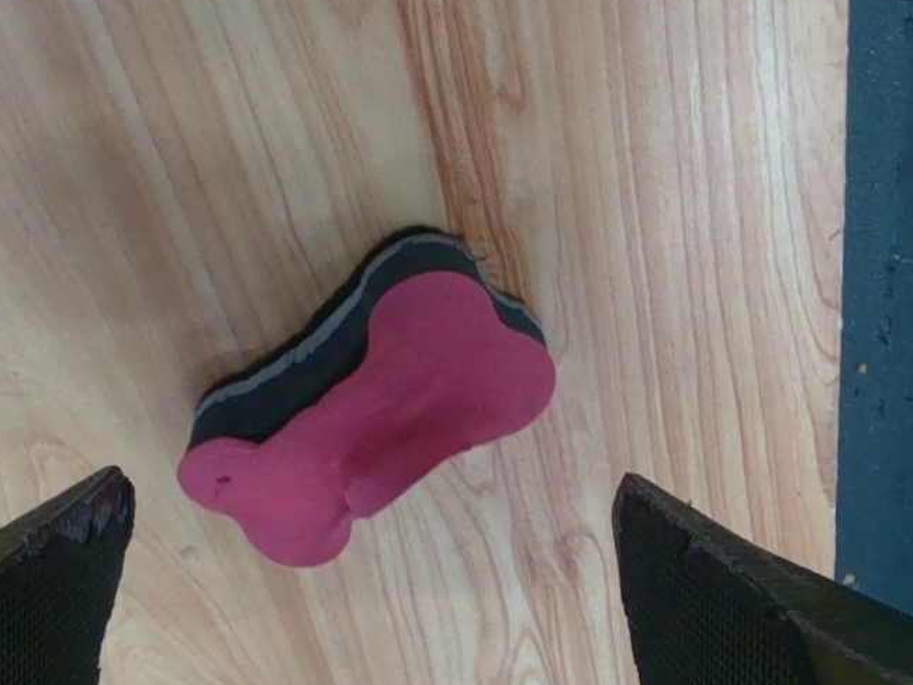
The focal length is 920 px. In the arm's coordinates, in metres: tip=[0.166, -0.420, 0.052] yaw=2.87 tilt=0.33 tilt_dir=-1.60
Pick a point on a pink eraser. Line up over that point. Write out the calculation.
Pink eraser: pixel (393, 384)
Going straight down, the gripper lands at: (379, 433)
Error right in the image ≈ 0.002 m
Error up in the image ≈ 0.011 m
Image right, in the arm's axes = (cos(yaw), sin(yaw)) = (cos(2.87), sin(2.87)) = (-0.963, 0.268)
Image up, in the arm's axes = (-sin(yaw), cos(yaw)) = (-0.268, -0.963)
Move = error right × image right + error up × image up = 0.002 × (-0.963, 0.268) + 0.011 × (-0.268, -0.963) = (-0.005, -0.010) m
Target = tip + move = (0.166, -0.420) + (-0.005, -0.010) = (0.161, -0.430) m
Distance to move = √((-0.005)² + (-0.010)²) = 0.011 m
Lined up before the move (within 0.02 m)? 0.011 < 0.02, so yes
